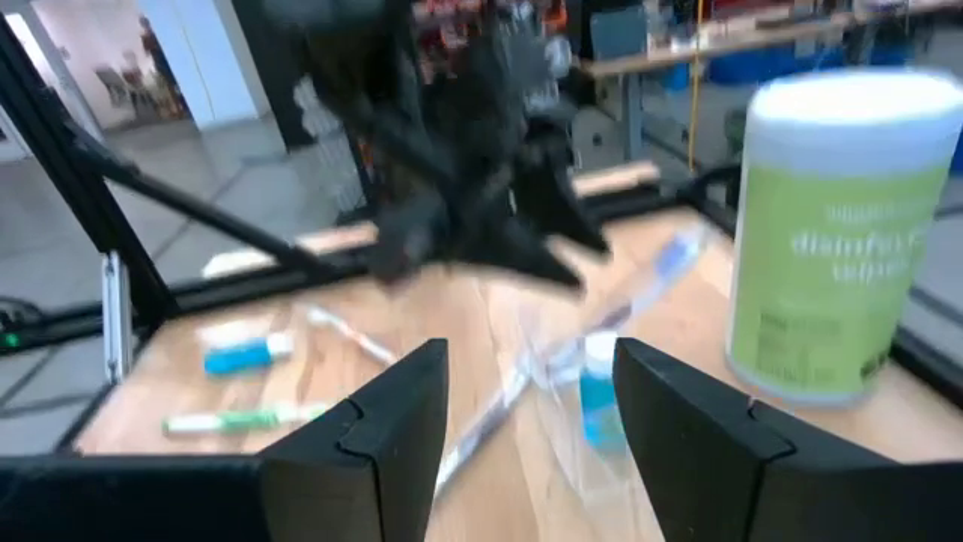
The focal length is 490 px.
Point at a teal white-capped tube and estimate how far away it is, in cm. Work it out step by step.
Position in the image: (246, 356)
Edge pixels: (204, 367), (292, 344)
Span in the image = √((292 − 204)² + (367 − 344)²) = 91 px
True span ≈ 9.4 cm
Distance = focal length × true span ÷ span in the image = 490 × 9.4 ÷ 91 = 50.6 cm
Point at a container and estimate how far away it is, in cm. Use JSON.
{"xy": [850, 128], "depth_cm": 25.5}
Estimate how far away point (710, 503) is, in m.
0.07
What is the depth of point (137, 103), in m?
4.67
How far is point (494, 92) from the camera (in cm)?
24.6
